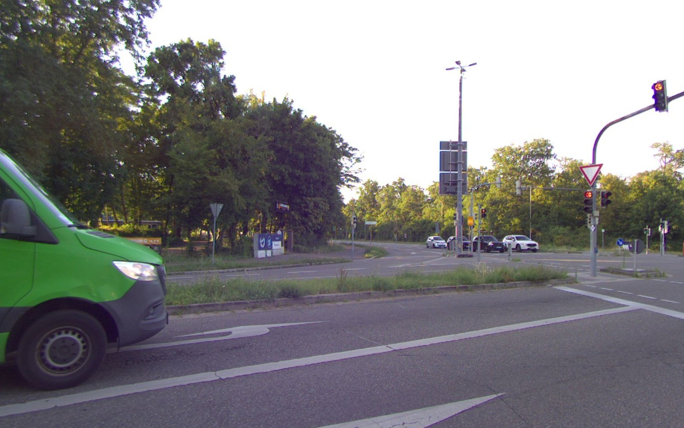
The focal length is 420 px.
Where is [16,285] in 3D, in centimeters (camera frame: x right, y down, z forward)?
(-278, 59, 350)

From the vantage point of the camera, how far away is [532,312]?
7660 mm

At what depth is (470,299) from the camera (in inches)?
348

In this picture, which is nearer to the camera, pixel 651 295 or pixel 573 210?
pixel 651 295

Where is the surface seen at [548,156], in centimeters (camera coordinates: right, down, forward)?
(3851, -1042, 8000)

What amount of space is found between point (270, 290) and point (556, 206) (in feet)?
241

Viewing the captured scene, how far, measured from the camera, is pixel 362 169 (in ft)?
233

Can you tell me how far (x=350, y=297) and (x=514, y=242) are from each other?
37.7 m

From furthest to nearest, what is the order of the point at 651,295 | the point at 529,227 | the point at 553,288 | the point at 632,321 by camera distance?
the point at 529,227 > the point at 553,288 > the point at 651,295 > the point at 632,321

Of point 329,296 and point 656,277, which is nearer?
point 329,296

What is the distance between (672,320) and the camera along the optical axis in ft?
23.7

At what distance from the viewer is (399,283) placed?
9868mm

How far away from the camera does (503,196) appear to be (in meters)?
78.1

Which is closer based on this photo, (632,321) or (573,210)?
(632,321)

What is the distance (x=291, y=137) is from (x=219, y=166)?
11.8 meters

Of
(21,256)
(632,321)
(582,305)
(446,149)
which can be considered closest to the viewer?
(21,256)

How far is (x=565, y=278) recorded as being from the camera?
13254 millimetres

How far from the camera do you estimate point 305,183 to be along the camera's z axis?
38815mm

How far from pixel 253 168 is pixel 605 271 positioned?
79.6 ft

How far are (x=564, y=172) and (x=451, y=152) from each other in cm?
5590

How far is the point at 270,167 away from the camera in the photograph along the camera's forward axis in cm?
3880

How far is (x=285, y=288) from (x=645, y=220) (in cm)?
6914

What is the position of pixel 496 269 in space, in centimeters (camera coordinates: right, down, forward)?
(453, 157, 1238)
